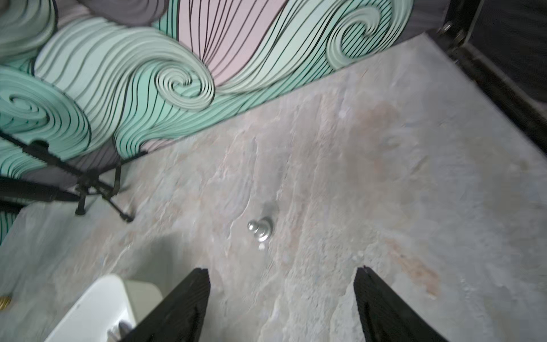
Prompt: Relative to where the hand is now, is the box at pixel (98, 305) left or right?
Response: The side of the gripper that the box at pixel (98, 305) is on is the left.

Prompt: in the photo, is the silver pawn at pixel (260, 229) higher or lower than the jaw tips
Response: In the photo, the silver pawn at pixel (260, 229) appears higher than the jaw tips.

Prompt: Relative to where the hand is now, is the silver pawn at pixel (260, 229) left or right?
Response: The side of the gripper that the silver pawn at pixel (260, 229) is on is the left.

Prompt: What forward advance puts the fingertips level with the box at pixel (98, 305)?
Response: Ignoring sideways offset, the box at pixel (98, 305) is ahead of the fingertips along the tool axis by 10.2 centimetres.

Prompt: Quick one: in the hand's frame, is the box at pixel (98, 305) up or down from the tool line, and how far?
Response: In the end effector's frame, the vertical correction needed to align with the box at pixel (98, 305) is 20.2 centimetres down.

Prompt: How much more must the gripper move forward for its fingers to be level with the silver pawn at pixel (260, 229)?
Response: The silver pawn at pixel (260, 229) lies ahead of the gripper tips, along the gripper axis, by 12.9 centimetres.

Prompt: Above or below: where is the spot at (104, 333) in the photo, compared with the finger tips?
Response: In the photo, the spot at (104, 333) is below the finger tips.

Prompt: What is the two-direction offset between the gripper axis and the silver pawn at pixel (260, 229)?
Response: To center the silver pawn at pixel (260, 229) on the tool axis, the gripper moves 2.4 centimetres to the left and 9.0 centimetres down.

